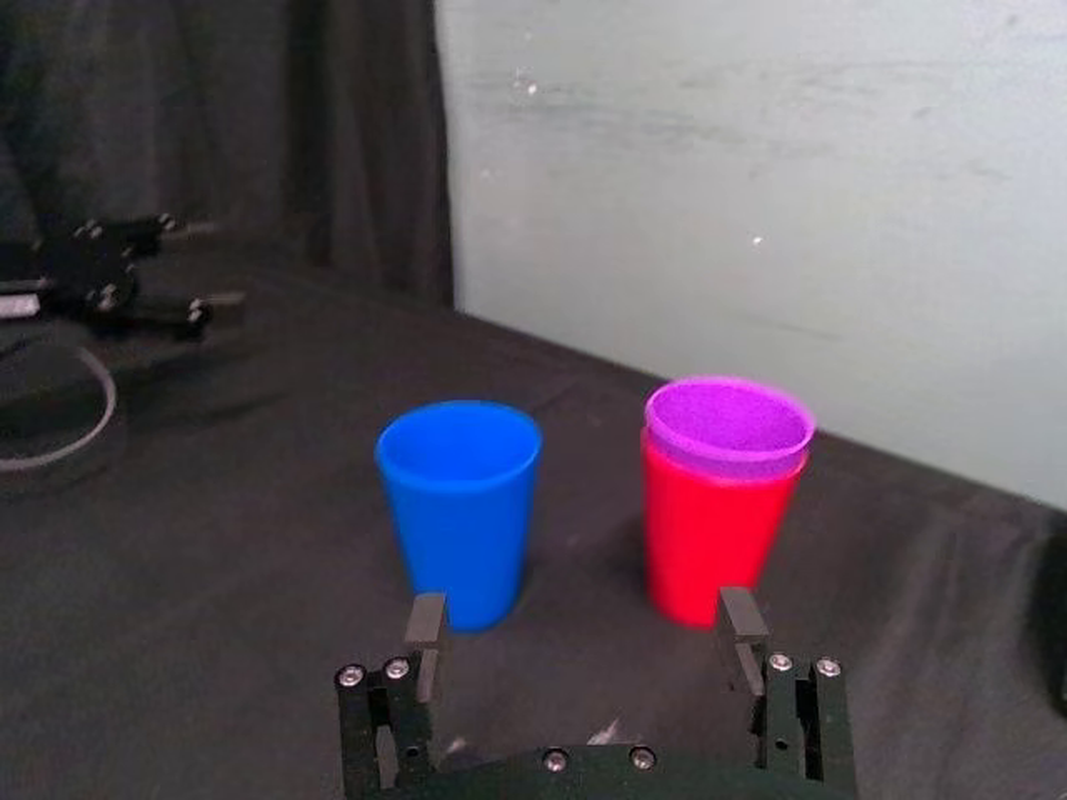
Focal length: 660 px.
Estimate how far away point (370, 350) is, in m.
0.539
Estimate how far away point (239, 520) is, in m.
0.341
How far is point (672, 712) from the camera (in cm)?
24.6
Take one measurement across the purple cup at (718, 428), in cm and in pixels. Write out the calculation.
Actual size ≈ 6.4 cm
Edges: (647, 428), (814, 428)
Size in the image = 814 - 647 = 167 px
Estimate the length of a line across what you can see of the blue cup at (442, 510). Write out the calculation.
Actual size ≈ 5.4 cm
Edges: (390, 503), (527, 524)
Size in the image = sqrt((527 - 390)^2 + (524 - 503)^2) = 139 px
